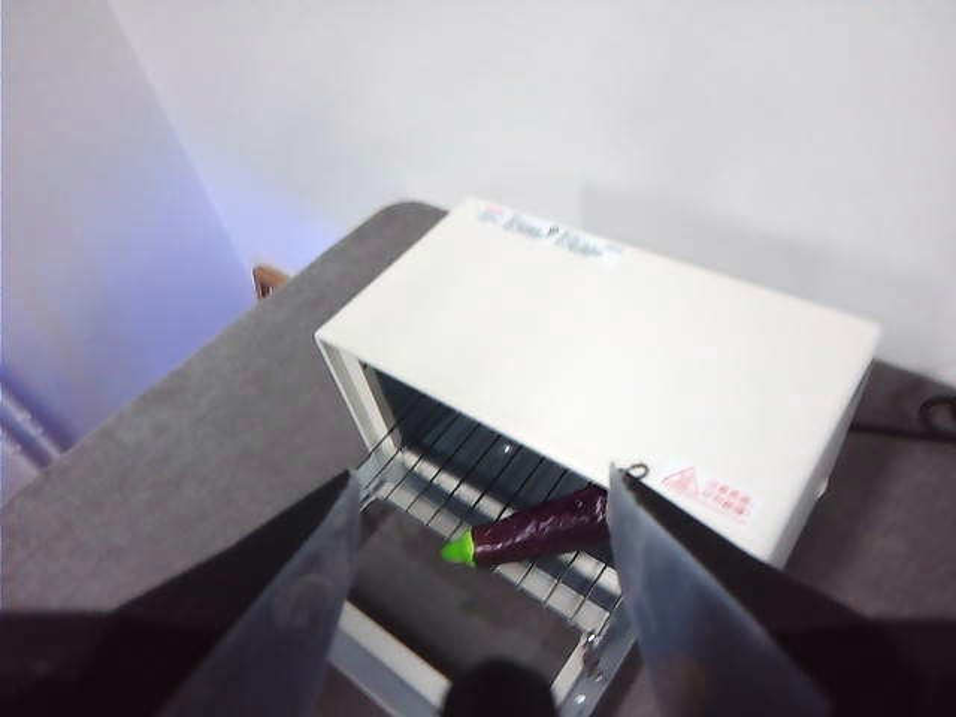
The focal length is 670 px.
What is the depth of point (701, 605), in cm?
9.1
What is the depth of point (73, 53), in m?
1.069
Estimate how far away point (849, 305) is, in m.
0.652
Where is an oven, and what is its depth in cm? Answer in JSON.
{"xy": [628, 330], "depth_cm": 47.8}
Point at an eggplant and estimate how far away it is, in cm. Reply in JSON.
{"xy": [545, 526], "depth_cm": 48.3}
